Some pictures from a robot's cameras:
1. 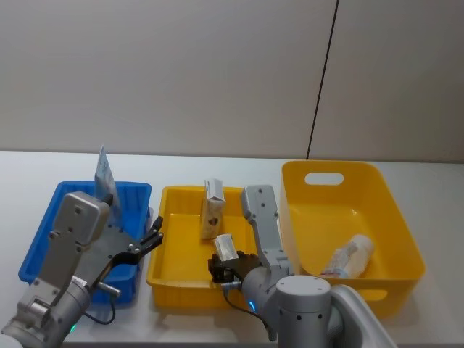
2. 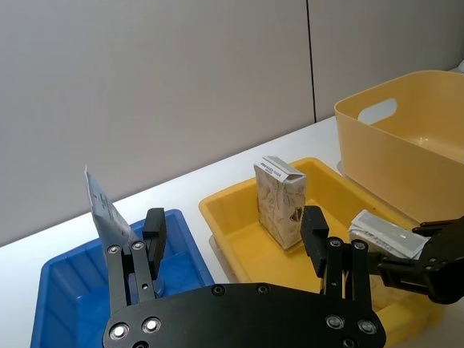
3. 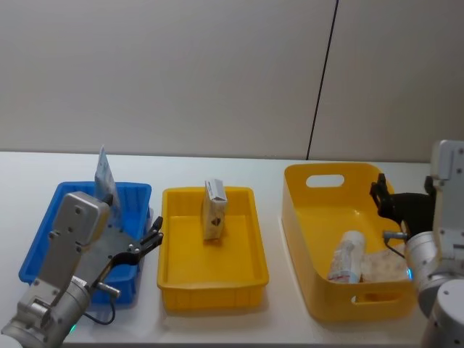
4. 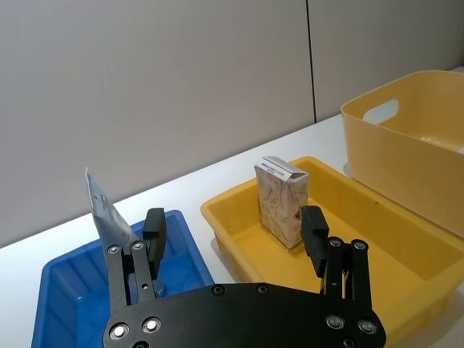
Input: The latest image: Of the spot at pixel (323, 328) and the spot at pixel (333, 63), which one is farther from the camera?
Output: spot at pixel (333, 63)
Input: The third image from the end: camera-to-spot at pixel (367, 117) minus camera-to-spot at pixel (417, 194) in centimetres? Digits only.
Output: 35.3
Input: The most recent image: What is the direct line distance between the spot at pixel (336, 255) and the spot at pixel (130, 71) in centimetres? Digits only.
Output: 45.4
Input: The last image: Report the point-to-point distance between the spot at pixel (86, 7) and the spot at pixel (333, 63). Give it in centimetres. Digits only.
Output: 49.9
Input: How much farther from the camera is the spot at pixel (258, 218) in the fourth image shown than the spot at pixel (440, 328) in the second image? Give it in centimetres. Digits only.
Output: 15.3
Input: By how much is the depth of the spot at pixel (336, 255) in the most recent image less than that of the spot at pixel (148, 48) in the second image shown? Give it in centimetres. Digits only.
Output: 34.7
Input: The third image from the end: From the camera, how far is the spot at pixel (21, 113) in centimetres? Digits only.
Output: 44.8
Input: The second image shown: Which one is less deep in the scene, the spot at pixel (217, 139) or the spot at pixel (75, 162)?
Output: spot at pixel (75, 162)
